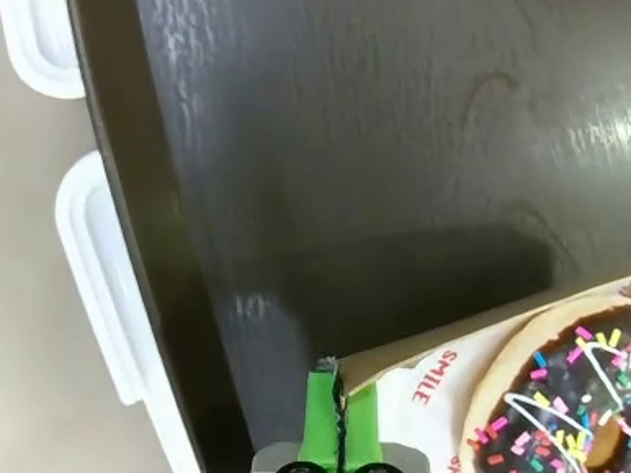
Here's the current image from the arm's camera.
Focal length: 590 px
Report the point-to-point distance between the spot at pixel [404, 100] and the spot at pixel [538, 396]. I need it in cm. Answer in JSON.
Answer:
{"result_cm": 11}
Not the pixel distance, the real one: how far is the spot at pixel [255, 205] from the spot at pixel [344, 15] (cm)? Answer in JSON.
Answer:
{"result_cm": 7}
Compute the depth of the spot at pixel [255, 17] in camera coordinates. I need it in cm. Answer in JSON.
Answer:
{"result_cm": 18}
Which lies at the greater depth: the spot at pixel [255, 205] or the spot at pixel [538, 396]? Answer in JSON.
Answer:
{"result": "spot at pixel [255, 205]"}
what's the real distance the spot at pixel [255, 17] to the spot at pixel [193, 30]
I need it in cm. Answer in JSON.
Answer:
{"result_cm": 2}
What's the distance from my viewpoint to the spot at pixel [18, 334] (cm)? Answer in JSON.
Answer:
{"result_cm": 41}
Please tell me the depth of the spot at pixel [193, 30] as seen from the camera. I need it in cm. Answer in JSON.
Answer:
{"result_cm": 17}
distance from camera to the spot at pixel [344, 15] (cm)? Answer in JSON.
Answer:
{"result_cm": 19}
